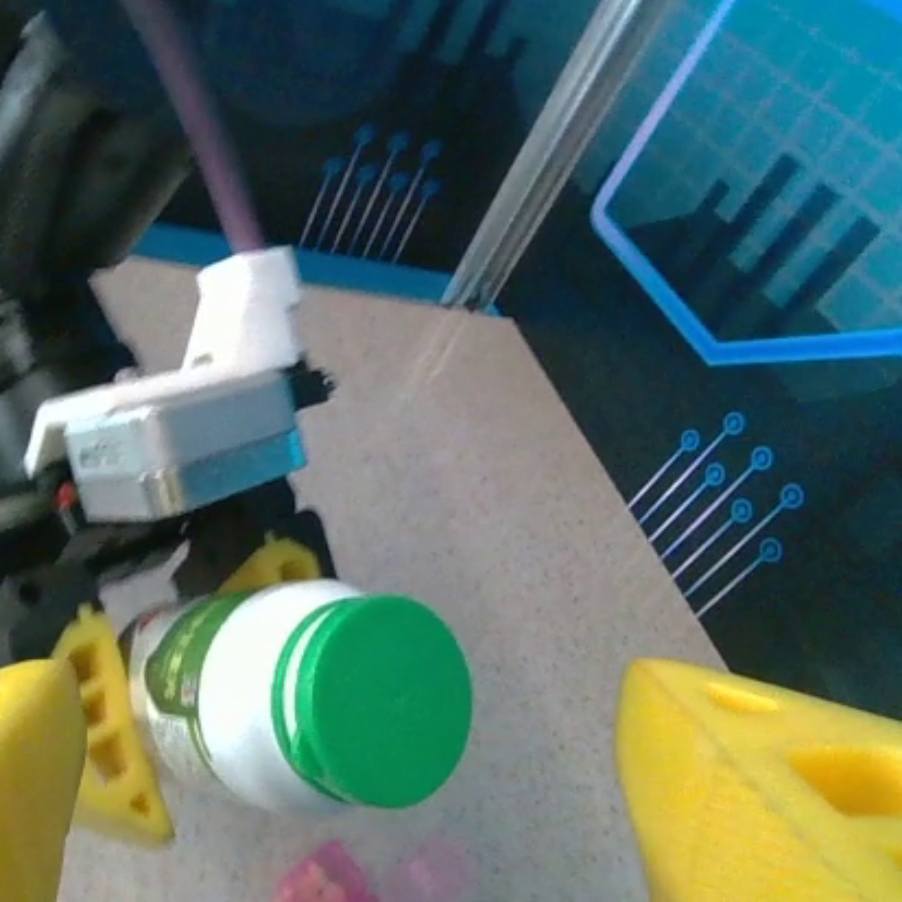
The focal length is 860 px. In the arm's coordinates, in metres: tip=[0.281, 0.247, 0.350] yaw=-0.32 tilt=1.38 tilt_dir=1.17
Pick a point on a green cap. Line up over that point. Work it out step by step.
Green cap: pixel (378, 702)
Going straight down, the gripper lands: below the picture
Error right in the picture ≈ 0.028 m
Error up in the picture ≈ 0.036 m
Picture right, in the arm's axes = (cos(yaw), sin(yaw)) = (cos(-0.32), sin(-0.32)) = (0.949, -0.315)
Picture up, in the arm's axes = (-sin(yaw), cos(yaw)) = (0.315, 0.949)
Move = error right * picture right + error up * picture up = 0.028 * (0.949, -0.315) + 0.036 * (0.315, 0.949) = (0.038, 0.025) m
Target = tip + move = (0.281, 0.247) + (0.038, 0.025) = (0.319, 0.272) m
Distance to move = sqrt(0.038^2 + 0.025^2) = 0.045 m
Lined up before moving (within 0.02 m)? 0.045 >= 0.02, so no
